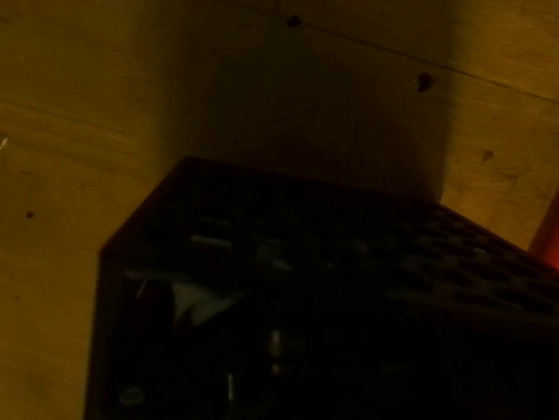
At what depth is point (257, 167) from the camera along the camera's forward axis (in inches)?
8.97

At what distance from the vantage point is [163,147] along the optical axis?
0.228 m

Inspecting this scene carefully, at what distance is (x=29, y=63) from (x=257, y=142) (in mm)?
127

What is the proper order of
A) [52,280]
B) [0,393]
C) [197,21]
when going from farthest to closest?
[0,393], [52,280], [197,21]

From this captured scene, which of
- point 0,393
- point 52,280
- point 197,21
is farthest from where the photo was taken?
point 0,393

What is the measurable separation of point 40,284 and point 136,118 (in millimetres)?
120

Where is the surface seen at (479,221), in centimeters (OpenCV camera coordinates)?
(10.4, 0.6, 22.9)

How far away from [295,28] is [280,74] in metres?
0.023

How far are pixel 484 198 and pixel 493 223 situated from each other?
0.050ft

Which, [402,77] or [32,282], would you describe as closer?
[402,77]

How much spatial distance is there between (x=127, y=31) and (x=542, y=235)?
0.237 metres

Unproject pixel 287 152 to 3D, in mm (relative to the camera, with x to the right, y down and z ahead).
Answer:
(4, -30, 225)

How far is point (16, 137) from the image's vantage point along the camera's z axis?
23.1 centimetres

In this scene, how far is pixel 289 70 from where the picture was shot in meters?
0.214

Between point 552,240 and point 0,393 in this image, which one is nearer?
point 552,240

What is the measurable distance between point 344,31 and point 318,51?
1.5 centimetres

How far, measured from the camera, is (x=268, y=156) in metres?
0.226

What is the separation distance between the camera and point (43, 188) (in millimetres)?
238

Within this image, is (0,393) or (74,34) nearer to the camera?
(74,34)

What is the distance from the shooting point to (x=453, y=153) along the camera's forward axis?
8.68 inches

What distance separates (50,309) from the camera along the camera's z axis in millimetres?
257

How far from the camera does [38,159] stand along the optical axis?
0.766ft

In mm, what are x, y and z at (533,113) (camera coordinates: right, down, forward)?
(122, -47, 213)
